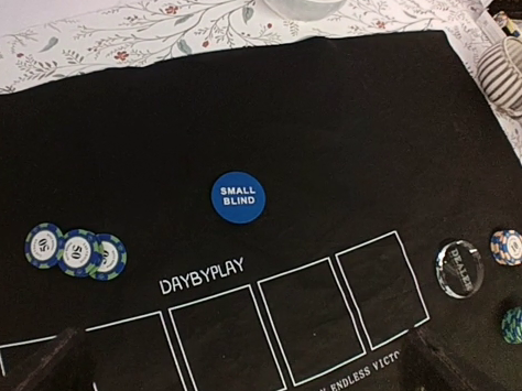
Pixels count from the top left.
> How far ahead of the fingertips, along the gripper's axis, is the blue disc near (238, 191)?
about 0.230 m
> How far to the left or right of where the gripper is pointing is the blue disc near (238, 191)?
0.008 m to the left
